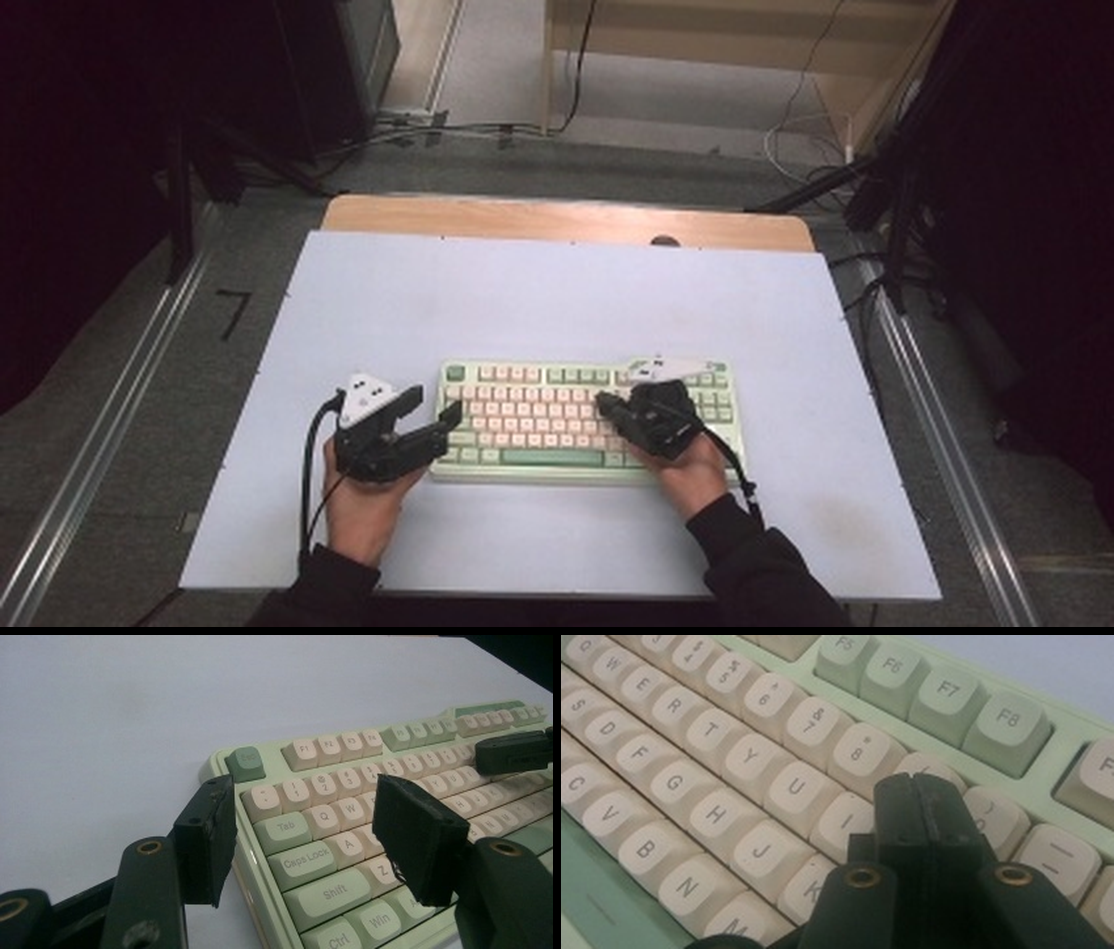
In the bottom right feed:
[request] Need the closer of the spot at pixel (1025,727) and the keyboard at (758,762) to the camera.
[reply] Going with the spot at pixel (1025,727).
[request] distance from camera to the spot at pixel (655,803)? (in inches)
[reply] Close to 5.3 in.
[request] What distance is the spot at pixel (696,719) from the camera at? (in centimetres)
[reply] I'd say 14.3 cm.
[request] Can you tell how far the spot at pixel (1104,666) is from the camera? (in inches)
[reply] Somewhere near 6.3 in.
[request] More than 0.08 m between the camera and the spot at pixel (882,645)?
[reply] yes
